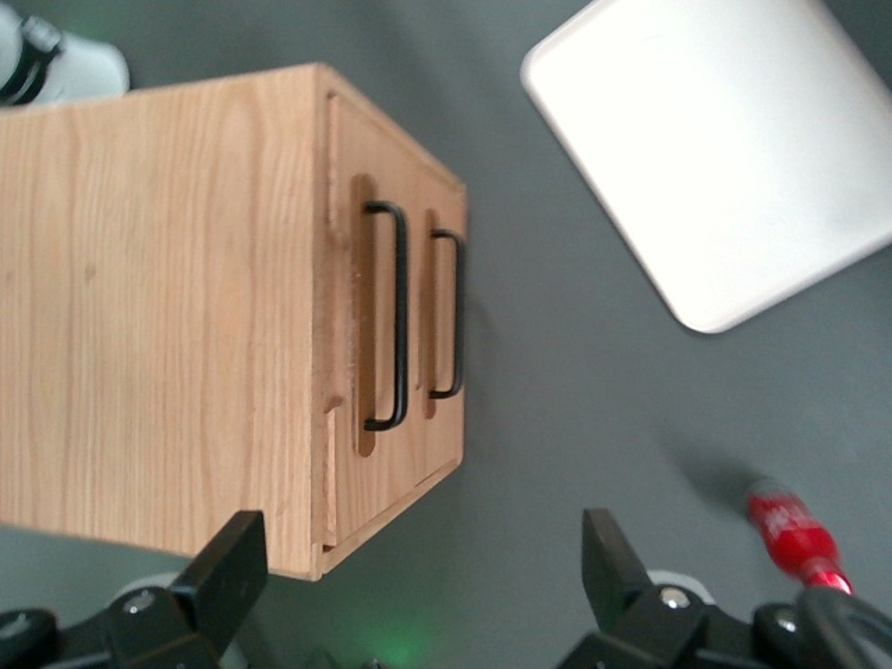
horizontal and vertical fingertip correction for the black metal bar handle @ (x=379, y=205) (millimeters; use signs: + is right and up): [-44, 116]
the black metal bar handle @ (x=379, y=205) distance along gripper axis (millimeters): 251
